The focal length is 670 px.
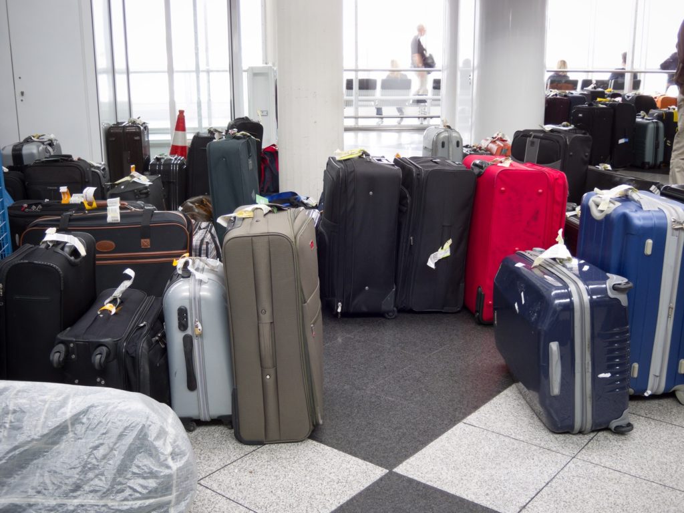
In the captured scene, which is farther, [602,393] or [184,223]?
[184,223]

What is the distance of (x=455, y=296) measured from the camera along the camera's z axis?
3.67 meters

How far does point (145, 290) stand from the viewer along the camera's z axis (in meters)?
3.27

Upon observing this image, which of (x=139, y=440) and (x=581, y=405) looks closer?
(x=139, y=440)

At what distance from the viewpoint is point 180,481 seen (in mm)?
1673

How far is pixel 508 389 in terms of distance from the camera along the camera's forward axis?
9.21ft

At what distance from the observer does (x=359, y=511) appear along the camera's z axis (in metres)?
1.98

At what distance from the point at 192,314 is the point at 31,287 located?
57 centimetres

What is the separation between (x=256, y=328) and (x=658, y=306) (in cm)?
150

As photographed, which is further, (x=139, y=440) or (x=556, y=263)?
(x=556, y=263)

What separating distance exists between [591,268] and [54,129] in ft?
20.9

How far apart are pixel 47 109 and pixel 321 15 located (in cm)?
373

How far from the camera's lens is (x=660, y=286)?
2.50 metres

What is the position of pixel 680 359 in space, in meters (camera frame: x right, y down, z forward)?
(1.31, 0.40, 2.58)

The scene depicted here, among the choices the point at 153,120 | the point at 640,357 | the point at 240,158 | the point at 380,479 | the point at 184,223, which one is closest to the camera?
the point at 380,479

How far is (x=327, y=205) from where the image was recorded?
11.7 ft

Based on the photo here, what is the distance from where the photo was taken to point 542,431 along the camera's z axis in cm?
247

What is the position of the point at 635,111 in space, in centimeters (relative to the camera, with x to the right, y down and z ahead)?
(405, -200, 923)

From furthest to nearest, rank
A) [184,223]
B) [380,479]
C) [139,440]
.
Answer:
[184,223] > [380,479] > [139,440]

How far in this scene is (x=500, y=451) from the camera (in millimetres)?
2324

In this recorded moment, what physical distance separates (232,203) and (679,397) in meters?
3.25

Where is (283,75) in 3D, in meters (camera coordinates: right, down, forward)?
(-0.44, -1.36, 5.05)

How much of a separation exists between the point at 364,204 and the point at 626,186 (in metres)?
1.29
